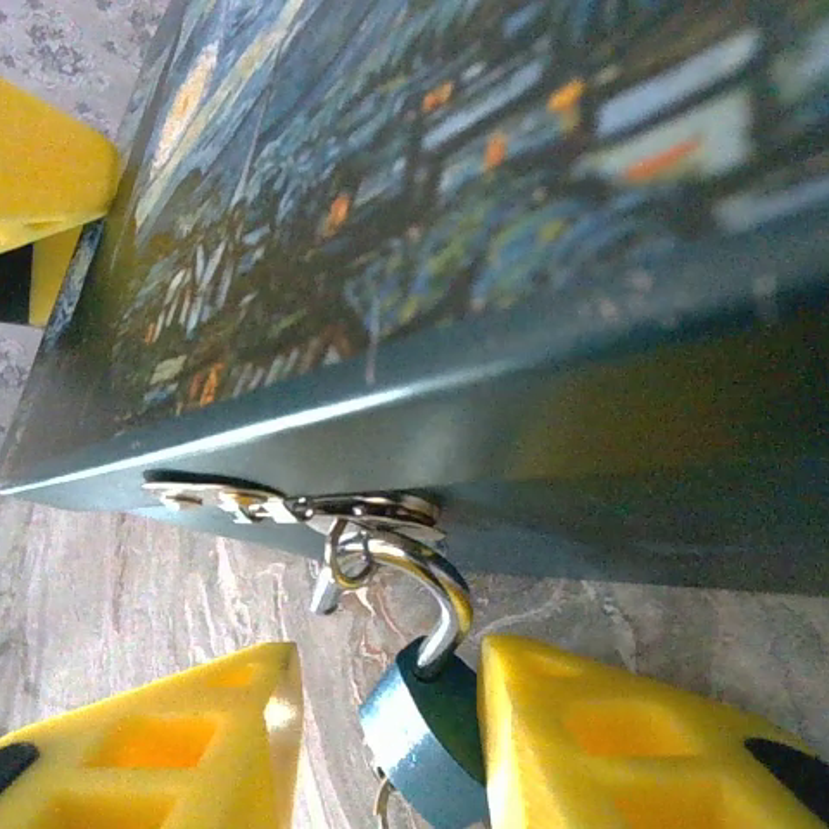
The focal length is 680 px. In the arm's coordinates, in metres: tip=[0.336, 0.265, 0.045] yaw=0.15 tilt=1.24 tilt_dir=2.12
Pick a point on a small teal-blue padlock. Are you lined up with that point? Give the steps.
Small teal-blue padlock: pixel (423, 743)
Going straight down, the gripper lands at: (399, 672)
Gap right in the picture ≈ 0.003 m
Gap up in the picture ≈ -0.009 m
Picture right, in the arm's axes = (cos(yaw), sin(yaw)) = (cos(0.15), sin(0.15)) = (0.989, 0.149)
Picture up, in the arm's axes = (-sin(yaw), cos(yaw)) = (-0.149, 0.989)
Move = gap right * picture right + gap up * picture up = 0.003 * (0.989, 0.149) + (-0.009) * (-0.149, 0.989) = (0.004, -0.008) m
Target = tip + move = (0.336, 0.265) + (0.004, -0.008) = (0.340, 0.257) m
Distance to move = sqrt(0.004^2 + (-0.008)^2) = 0.009 m
Lined up (within 0.02 m)? 0.009 < 0.02, so yes
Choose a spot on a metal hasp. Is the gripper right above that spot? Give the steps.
Metal hasp: pixel (294, 505)
Going straight down, the gripper lands at: (399, 672)
Gap right in the picture ≈ 0.018 m, ignoring height (the point only appears left of the landing spot because of the viewpoint)
Gap up in the picture ≈ 0.008 m
Picture right, in the arm's axes = (cos(yaw), sin(yaw)) = (cos(0.15), sin(0.15)) = (0.989, 0.149)
Picture up, in the arm's axes = (-sin(yaw), cos(yaw)) = (-0.149, 0.989)
Move = gap right * picture right + gap up * picture up = 0.018 * (0.989, 0.149) + 0.008 * (-0.149, 0.989) = (0.017, 0.011) m
Target = tip + move = (0.336, 0.265) + (0.017, 0.011) = (0.353, 0.276) m
Distance to move = sqrt(0.017^2 + 0.011^2) = 0.02025 m
Lined up (within 0.02 m)? 0.02025 >= 0.02, so no
